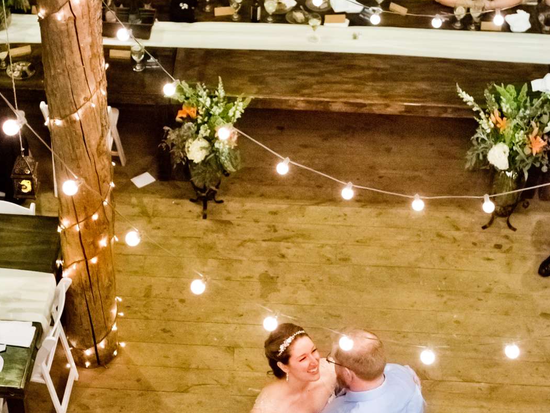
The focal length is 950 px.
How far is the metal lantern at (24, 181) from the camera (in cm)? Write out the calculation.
Endpoints: (21, 153), (24, 202)
Real span ~ 26.0 cm
Span in pixels = sqrt((24 - 21)**2 + (202 - 153)**2) = 49 px
Depth = focal length * real span / span in pixels = 950 * 26.0 / 49 = 504.1 cm
